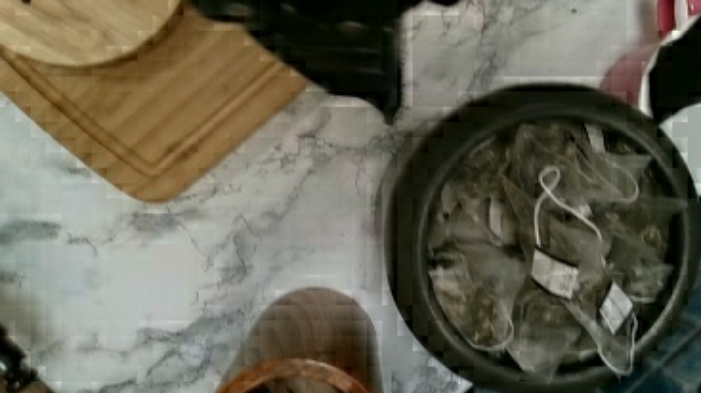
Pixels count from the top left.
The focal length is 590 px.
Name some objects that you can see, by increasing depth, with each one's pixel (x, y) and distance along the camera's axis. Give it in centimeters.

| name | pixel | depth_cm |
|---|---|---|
| tea bag | [572, 241] | 23.2 |
| tea bag | [518, 201] | 25.9 |
| tea bag | [617, 355] | 27.3 |
| tea bag | [606, 176] | 27.4 |
| tea bag | [501, 273] | 27.4 |
| tea bag | [533, 149] | 27.5 |
| tea bag | [438, 229] | 28.0 |
| tea bag | [486, 321] | 28.1 |
| tea bag | [474, 180] | 28.2 |
| tea bag | [545, 330] | 28.2 |
| tea bag | [463, 227] | 28.5 |
| tea bag | [503, 222] | 28.6 |
| tea bag | [650, 220] | 28.8 |
| tea bag | [638, 269] | 29.0 |
| round wooden board | [75, 33] | 34.2 |
| wooden cutting board | [151, 123] | 37.6 |

